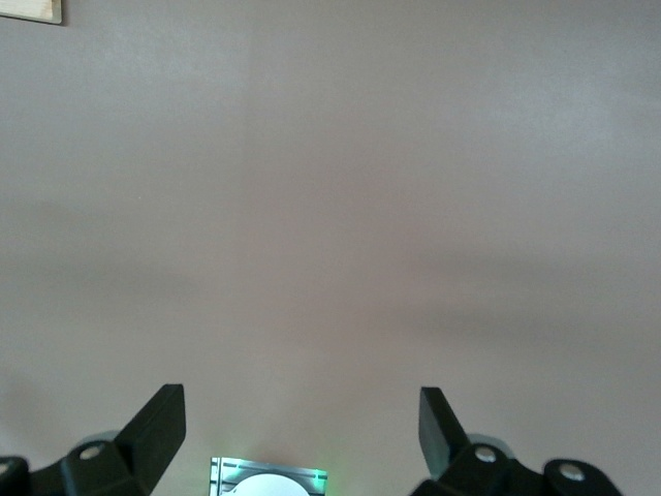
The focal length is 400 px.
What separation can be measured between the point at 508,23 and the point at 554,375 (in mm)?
501

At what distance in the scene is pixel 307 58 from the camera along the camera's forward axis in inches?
19.57

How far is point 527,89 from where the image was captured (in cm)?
50.1

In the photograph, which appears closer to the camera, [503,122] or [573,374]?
[503,122]

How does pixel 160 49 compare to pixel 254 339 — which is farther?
pixel 254 339

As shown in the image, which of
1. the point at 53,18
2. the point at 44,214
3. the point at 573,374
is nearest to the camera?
the point at 53,18

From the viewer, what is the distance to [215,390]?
630 millimetres

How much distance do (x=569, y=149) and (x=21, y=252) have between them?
30.62 inches

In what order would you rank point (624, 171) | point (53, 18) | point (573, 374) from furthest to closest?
1. point (573, 374)
2. point (624, 171)
3. point (53, 18)

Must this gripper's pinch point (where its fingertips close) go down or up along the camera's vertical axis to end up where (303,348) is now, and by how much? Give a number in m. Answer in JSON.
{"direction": "down", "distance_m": 0.091}

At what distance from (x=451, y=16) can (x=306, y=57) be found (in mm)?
184

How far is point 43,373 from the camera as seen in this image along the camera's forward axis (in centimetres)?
63.0

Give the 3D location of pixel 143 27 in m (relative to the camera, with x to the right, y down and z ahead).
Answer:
(-0.236, -0.276, 0.492)

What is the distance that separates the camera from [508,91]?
0.502 metres

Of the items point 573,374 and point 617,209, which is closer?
point 617,209

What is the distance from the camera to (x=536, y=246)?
21.84 inches

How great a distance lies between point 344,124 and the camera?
51.8cm

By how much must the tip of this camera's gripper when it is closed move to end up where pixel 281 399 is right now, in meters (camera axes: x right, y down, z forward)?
(-0.071, 0.178, 0.468)

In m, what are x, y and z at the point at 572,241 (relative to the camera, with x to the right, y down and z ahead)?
(0.333, -0.012, 0.552)

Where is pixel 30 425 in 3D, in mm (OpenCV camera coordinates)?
(-502, 291, 657)

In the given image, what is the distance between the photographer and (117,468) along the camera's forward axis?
3.97 inches

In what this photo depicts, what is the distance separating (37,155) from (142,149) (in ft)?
0.478

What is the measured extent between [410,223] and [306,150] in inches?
6.79

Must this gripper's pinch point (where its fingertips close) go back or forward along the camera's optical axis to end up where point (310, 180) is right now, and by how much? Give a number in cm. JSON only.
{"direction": "forward", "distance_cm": 37.4}

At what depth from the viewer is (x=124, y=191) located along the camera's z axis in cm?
54.8

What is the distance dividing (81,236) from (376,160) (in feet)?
1.414

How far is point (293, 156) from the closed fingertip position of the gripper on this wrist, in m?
0.411
